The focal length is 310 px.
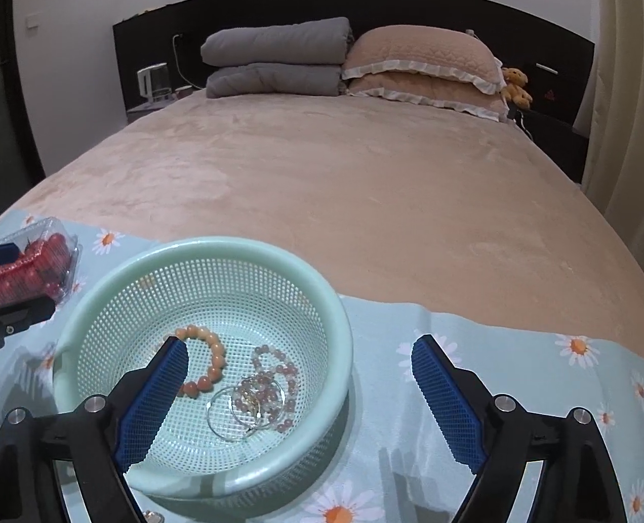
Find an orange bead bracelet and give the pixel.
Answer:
[215,349]

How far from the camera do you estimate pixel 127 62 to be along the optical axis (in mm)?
1540

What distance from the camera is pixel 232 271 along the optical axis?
0.27m

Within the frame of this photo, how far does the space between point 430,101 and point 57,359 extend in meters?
1.32

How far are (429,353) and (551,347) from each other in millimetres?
252

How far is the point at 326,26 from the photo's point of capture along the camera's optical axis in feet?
3.32

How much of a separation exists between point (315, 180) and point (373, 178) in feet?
0.33

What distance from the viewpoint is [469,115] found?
3.337ft

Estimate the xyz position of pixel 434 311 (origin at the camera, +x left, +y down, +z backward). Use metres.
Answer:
(-0.112, 0.050, -0.295)

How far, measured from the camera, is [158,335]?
0.26 metres

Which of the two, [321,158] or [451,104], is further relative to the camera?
[451,104]

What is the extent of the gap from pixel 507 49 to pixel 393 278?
1.59 meters

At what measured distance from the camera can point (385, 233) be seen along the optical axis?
0.39 m

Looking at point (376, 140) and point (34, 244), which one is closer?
point (34, 244)

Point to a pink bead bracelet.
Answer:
(286,371)

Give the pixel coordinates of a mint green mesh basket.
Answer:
[326,293]

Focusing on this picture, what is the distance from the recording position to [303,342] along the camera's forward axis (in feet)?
0.83

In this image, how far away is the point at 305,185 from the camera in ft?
1.60

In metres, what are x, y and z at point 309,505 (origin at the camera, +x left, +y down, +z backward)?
(0.004, 0.170, -0.168)
